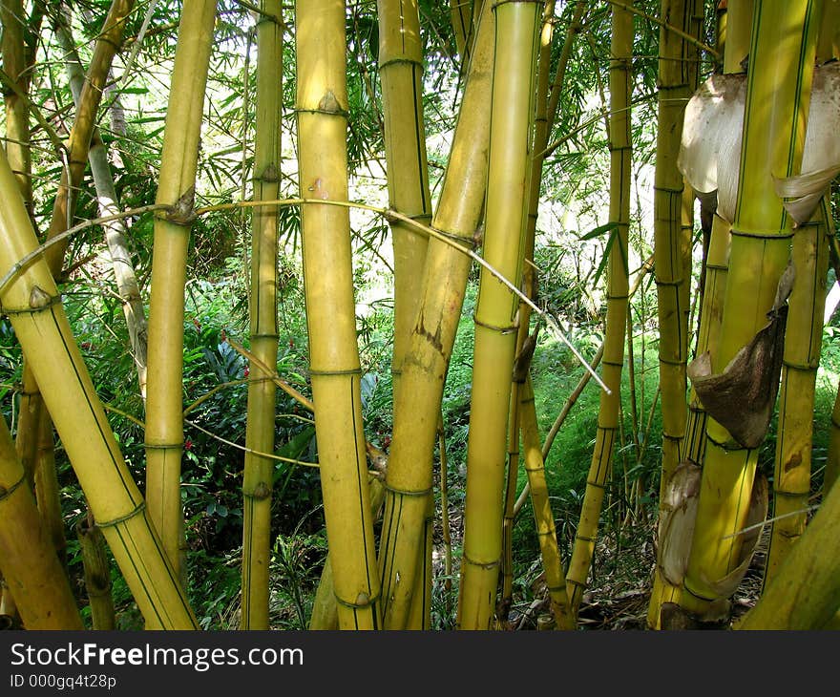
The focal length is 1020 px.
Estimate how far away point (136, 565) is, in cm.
166.2
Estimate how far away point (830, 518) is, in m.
1.445
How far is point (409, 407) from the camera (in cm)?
167.7
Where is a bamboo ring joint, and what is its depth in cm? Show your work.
Location: (122, 517)
Endpoints: (96, 526), (145, 506)
Apparent span = √((145 - 96)² + (526 - 506)²) = 53 px
Real span ≈ 8.6 cm
Distance = focal length · real span / apparent span = 1020 · 8.6 / 53 = 165.5 cm
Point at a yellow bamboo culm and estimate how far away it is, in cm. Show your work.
Location: (799, 389)
Endpoints: (770, 580), (825, 205)
Apparent span = √((825 - 770)² + (580 - 205)²) = 379 px
Real span ≈ 69.0 cm
Distance = focal length · real span / apparent span = 1020 · 69.0 / 379 = 185.7 cm
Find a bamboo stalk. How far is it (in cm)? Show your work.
Location: (110, 208)
Endpoints: (61, 16), (144, 397)
Apparent span = √((144 - 61)² + (397 - 16)²) = 390 px
Real span ≈ 96.3 cm
Distance = focal length · real span / apparent span = 1020 · 96.3 / 390 = 251.9 cm
